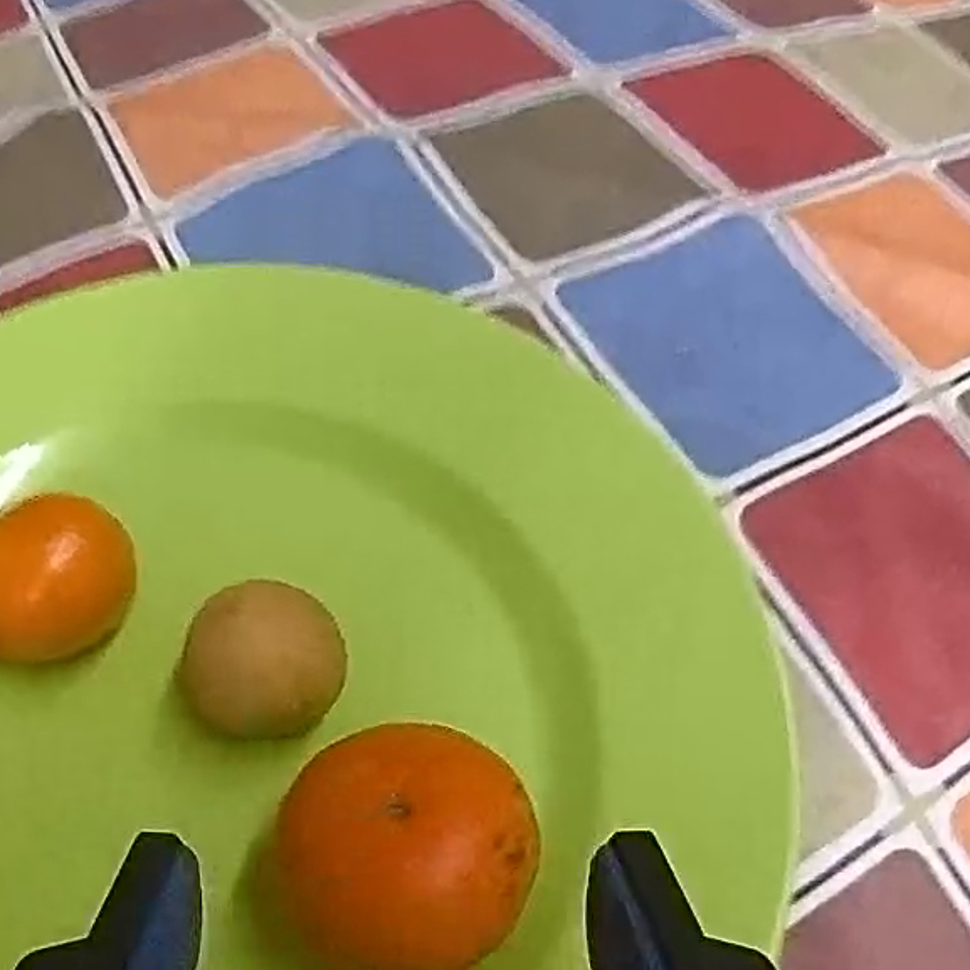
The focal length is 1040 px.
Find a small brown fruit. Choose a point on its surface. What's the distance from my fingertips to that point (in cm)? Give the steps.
Where the fingertips would meet: pixel (402, 864), depth ≈ 12.9 cm
Small brown fruit: pixel (261, 653), depth ≈ 17.0 cm
Forward = object depth - fingertip depth = 17.0 - 12.9 = 4.1 cm
Right of the fingertips ≈ -2.3 cm
Down from the fingertips ≈ -2.4 cm
Straight-line distance = sqrt(forward^2 + right^2 + down^2) = sqrt(4.1^2 + (-2.3)^2 + (-2.4)^2) = 5.3 cm
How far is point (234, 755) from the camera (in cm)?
18.3
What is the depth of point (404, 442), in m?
0.209
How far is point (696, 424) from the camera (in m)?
0.225
